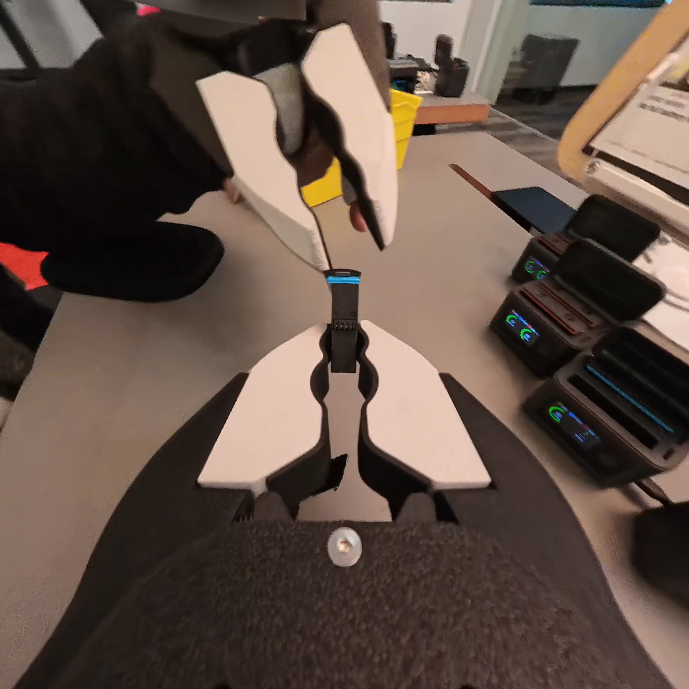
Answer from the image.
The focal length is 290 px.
Pixel column 439, row 20 and the battery at column 343, row 328 differ in depth, and the closer of them is the battery at column 343, row 328.
The distance between the lens and pixel column 295, row 333 is 28.5 cm.
Pixel column 622, row 245 lies at roughly 27.8 cm from the camera.
The direct distance between the battery at column 343, row 328 and pixel column 53, row 566 works out to 22.6 cm.
